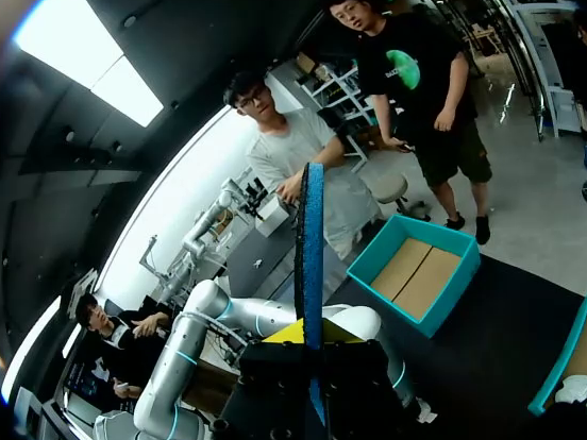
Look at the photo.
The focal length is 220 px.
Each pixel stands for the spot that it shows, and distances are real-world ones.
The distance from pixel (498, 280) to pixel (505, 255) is 1.0 m.
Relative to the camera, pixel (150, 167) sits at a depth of 3.9 m.
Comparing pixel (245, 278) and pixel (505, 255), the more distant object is pixel (245, 278).
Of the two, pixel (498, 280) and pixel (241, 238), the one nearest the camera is pixel (498, 280).
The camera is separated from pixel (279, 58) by 4.1 m.
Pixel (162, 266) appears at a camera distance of 4.3 m.
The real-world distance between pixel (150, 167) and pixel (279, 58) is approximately 3.6 m.
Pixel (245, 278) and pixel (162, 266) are 3.6 m apart.
